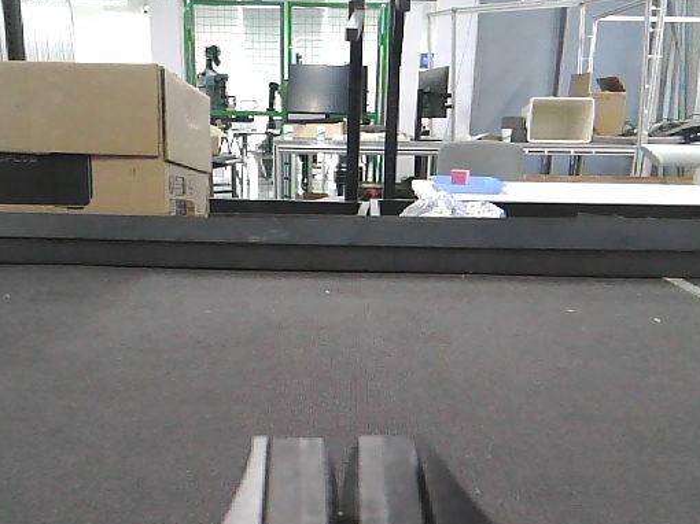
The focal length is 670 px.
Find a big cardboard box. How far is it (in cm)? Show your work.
Pixel: (0, 136)
Endpoints: (54, 211), (57, 63)
Size in the image = √((57 - 54)² + (211 - 63)²) = 148 px
True size ≈ 21.0 cm
Depth = focal length × true size / size in the image = 670 × 21.0 / 148 = 95.1 cm
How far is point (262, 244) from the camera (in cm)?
97.9
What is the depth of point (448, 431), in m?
0.51
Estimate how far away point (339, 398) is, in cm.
56.6
